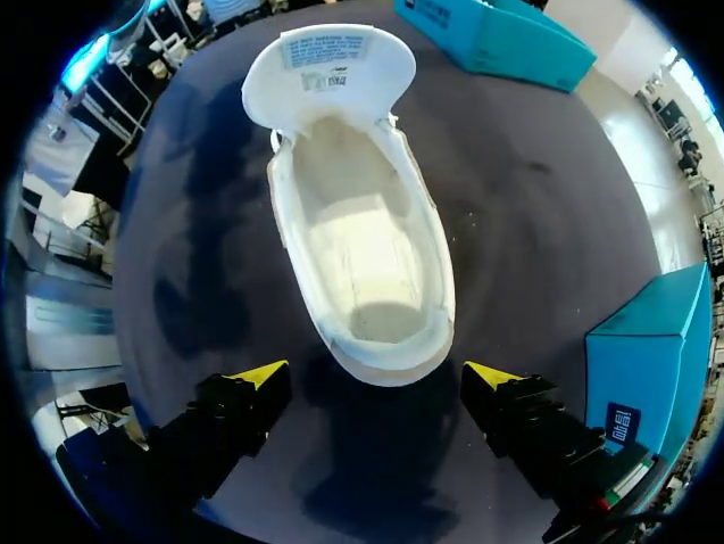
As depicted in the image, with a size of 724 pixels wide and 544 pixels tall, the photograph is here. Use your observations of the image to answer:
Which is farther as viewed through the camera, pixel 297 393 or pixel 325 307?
pixel 297 393

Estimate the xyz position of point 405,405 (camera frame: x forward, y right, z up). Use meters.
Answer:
(0.186, 0.037, -0.118)

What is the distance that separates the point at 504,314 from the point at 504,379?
14.0 cm

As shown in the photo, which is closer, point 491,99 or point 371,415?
point 371,415

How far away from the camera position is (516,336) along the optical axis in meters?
0.189

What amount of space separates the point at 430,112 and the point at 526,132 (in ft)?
0.463

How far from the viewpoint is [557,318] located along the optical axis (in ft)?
0.614

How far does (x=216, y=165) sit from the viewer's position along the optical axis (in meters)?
0.247

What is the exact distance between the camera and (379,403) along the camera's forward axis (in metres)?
0.188

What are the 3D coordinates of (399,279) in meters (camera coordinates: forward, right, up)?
(0.189, 0.030, -0.006)

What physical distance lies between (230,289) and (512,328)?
279mm

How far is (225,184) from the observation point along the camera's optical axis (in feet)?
0.783

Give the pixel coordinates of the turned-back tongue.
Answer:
(327,67)

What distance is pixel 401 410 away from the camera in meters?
0.186

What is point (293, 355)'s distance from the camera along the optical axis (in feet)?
0.657

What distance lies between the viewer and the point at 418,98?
0.801ft

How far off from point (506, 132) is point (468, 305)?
0.232 m

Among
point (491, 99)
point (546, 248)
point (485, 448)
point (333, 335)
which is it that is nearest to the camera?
point (333, 335)
